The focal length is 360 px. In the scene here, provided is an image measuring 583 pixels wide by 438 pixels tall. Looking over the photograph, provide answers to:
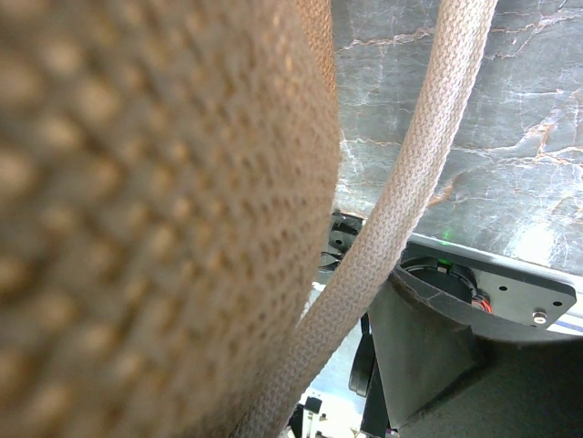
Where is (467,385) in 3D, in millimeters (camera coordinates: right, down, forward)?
(32, 30, 63)

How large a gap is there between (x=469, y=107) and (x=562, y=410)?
201 millimetres

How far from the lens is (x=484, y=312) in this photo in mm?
85

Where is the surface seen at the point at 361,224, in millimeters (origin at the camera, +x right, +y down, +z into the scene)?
(61, 3, 312)

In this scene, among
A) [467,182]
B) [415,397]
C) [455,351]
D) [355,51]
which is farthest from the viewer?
[467,182]

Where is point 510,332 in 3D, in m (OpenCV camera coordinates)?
(0.042, 0.021, 0.067)

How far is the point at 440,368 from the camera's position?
0.074 meters

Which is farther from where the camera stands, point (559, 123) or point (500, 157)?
point (500, 157)

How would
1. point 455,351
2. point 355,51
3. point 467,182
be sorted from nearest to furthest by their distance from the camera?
point 455,351 → point 355,51 → point 467,182

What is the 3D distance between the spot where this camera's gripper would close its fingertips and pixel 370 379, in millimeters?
131

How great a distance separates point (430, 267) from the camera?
293 mm

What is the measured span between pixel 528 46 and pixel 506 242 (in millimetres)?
146

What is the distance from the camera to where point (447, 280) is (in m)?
0.284

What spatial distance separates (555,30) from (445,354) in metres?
0.183

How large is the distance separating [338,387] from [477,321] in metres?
0.590

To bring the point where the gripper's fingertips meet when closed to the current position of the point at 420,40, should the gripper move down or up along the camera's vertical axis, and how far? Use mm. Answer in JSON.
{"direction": "up", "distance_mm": 116}

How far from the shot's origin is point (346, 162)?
27.3cm

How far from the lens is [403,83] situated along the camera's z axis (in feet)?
0.708

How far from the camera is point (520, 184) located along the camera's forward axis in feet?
0.763

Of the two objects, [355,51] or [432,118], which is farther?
[355,51]

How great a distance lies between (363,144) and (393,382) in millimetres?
183

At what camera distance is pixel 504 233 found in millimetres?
264

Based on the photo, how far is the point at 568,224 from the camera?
0.240m

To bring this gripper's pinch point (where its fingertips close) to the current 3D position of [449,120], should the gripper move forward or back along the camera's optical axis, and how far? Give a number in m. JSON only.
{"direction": "back", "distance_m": 0.050}

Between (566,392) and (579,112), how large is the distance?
0.206 metres

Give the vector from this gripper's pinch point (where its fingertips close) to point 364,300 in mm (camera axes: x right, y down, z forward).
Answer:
(23, 7, -45)

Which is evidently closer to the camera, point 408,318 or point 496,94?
point 408,318
